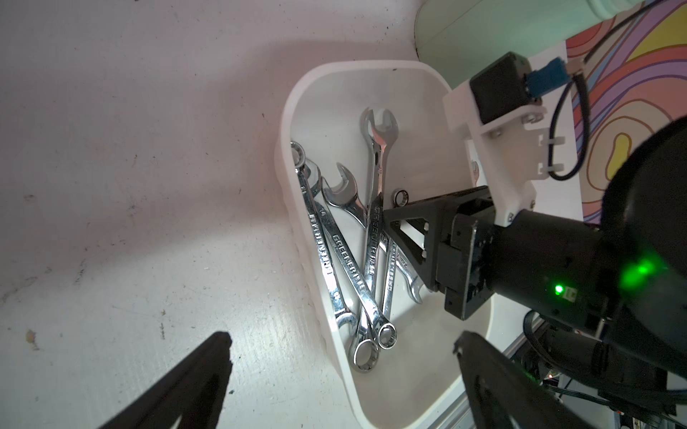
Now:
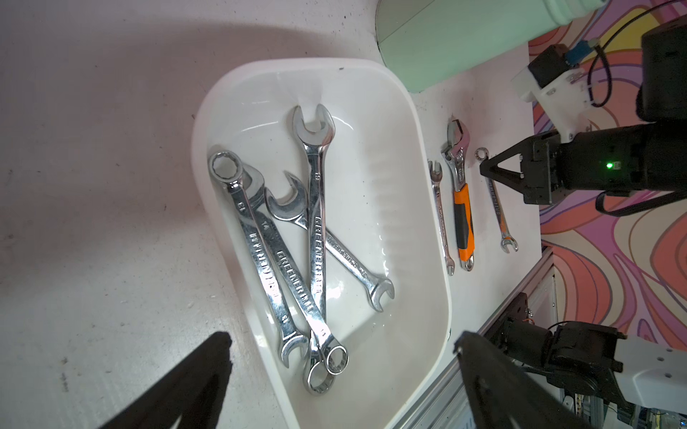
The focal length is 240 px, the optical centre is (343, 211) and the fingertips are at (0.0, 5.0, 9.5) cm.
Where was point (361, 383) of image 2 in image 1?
[404, 365]
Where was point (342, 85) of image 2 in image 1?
[396, 86]
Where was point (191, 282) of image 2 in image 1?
[258, 257]
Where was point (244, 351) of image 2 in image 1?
[299, 325]
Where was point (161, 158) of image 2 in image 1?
[240, 148]
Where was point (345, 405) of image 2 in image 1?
[389, 384]
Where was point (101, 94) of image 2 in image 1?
[199, 97]
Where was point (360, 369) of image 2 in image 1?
[403, 352]
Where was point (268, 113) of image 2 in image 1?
[330, 110]
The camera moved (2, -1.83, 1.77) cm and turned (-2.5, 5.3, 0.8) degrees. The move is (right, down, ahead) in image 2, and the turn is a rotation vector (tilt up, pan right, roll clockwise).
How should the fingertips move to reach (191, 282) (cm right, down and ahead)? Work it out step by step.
In image 1: (258, 257)
Lens distortion: small
Without the rotation = (258, 257) rotated by (2.5, -5.3, -0.8) degrees = (233, 249)
Disparity in x = 233 - 191 = 42 px
Pixels from centre = 233 - 343 = -110 px
Depth = (focal length * move right - pixels from centre * move ahead) / disparity = (240 * 2 - (-110) * 1.77) / 42 = (480 - (-194.7)) / 42 = 674.7 / 42 = 16.1 cm
Right of the camera ~ -10.2 cm
Down from the camera ~ 4.5 cm
From the fingertips = (right, down, depth) - fingertips = (-10.2, 4.5, 16.1) - (0.0, 5.0, 9.5) = (-10.2, -0.5, 6.6) cm
Between the fingers? no
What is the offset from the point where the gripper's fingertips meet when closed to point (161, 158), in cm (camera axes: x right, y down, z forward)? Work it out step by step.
In image 1: (240, 148)
Lens distortion: small
Without the rotation = (240, 148) rotated by (2.5, -5.3, -0.8) degrees = (210, 135)
Disparity in x = 210 - 161 = 49 px
Pixels from centre = 210 - 343 = -133 px
Depth = (focal length * move right - pixels from centre * move ahead) / disparity = (240 * 2 - (-133) * 1.77) / 49 = (480 - (-235.41)) / 49 = 715.41 / 49 = 14.6 cm
Right of the camera ~ -11.1 cm
Down from the camera ~ -3.0 cm
From the fingertips = (right, down, depth) - fingertips = (-11.1, -3.0, 14.6) - (0.0, 5.0, 9.5) = (-11.1, -8.0, 5.1) cm
Between the fingers? no
